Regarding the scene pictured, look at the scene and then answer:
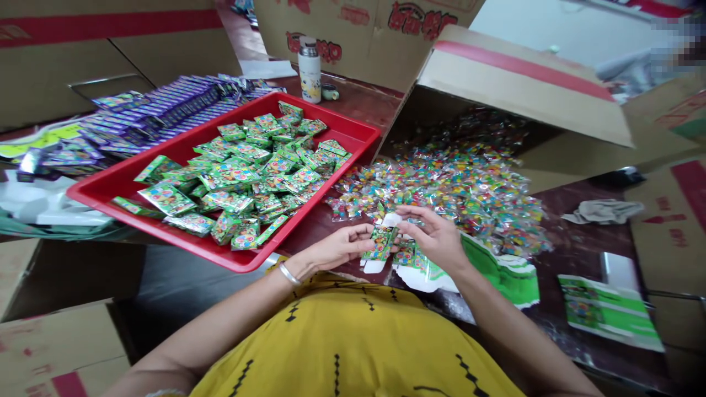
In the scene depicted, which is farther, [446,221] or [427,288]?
[427,288]

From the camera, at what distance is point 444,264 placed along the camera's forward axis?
9.93 inches

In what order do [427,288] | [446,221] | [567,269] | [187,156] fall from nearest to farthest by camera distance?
1. [446,221]
2. [427,288]
3. [187,156]
4. [567,269]

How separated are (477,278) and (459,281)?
0.082 ft

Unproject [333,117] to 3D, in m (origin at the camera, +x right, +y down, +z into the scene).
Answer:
(-0.081, -0.364, 0.595)

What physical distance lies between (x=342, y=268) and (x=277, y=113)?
64.7 cm

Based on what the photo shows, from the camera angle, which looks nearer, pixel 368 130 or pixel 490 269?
pixel 490 269

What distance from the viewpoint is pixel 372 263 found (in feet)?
0.95

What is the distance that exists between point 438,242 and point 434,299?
0.24 meters

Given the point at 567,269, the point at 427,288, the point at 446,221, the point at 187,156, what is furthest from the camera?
the point at 567,269

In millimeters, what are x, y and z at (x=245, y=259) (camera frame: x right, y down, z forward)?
(-218, 161, 338)

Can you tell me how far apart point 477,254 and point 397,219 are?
0.24 metres

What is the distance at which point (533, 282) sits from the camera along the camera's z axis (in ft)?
1.29

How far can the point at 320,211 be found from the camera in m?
0.43

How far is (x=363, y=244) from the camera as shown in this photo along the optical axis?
10.48 inches

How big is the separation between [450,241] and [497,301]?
12.6 centimetres

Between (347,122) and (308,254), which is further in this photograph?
(347,122)

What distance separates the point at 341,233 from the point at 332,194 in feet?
0.61

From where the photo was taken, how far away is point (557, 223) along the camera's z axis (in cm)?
56.1

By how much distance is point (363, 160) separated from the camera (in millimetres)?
533

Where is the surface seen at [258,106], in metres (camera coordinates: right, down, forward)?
(-0.285, -0.350, 0.501)

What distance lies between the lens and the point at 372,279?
0.37 metres

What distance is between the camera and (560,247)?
0.51 m
